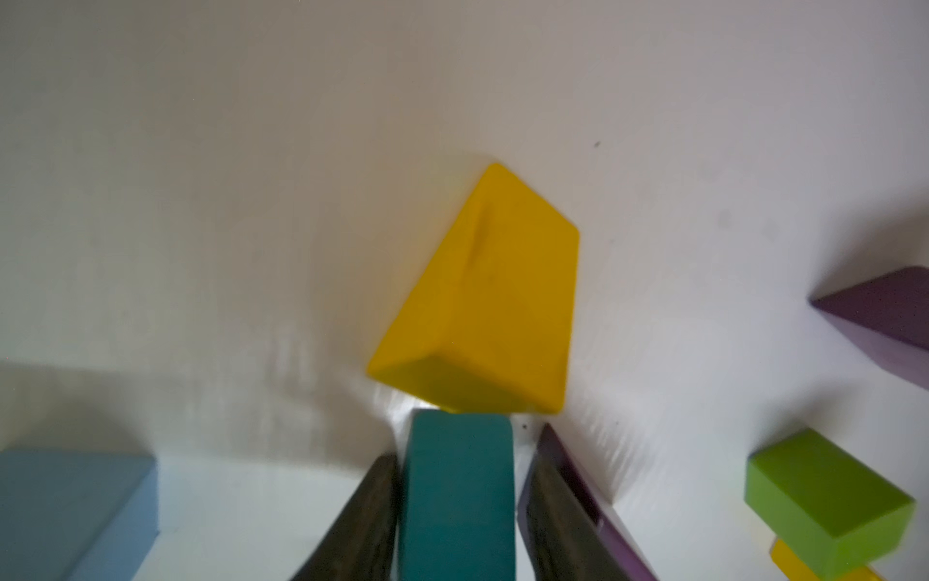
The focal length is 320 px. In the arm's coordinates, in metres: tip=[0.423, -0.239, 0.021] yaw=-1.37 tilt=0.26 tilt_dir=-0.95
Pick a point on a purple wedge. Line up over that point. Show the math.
Purple wedge: pixel (567, 468)
Spot straight below the gripper: (460, 460)
Offset right in the image ≈ 0.028 m
Offset up in the image ≈ 0.004 m
Image right, in the arm's axes = (cos(yaw), sin(yaw)) = (cos(-1.37), sin(-1.37)) = (0.199, -0.980)
Image up, in the arm's axes = (-sin(yaw), cos(yaw)) = (0.980, 0.199)
Move = offset right * image right + offset up * image up = 0.028 * (0.199, -0.980) + 0.004 * (0.980, 0.199) = (0.009, -0.027) m
Goal = tip + move = (0.423, -0.239) + (0.009, -0.027) = (0.432, -0.266) m
Distance to move = sqrt(0.009^2 + (-0.027)^2) = 0.028 m
Lined up already (within 0.02 m)? 0.028 >= 0.02, so no
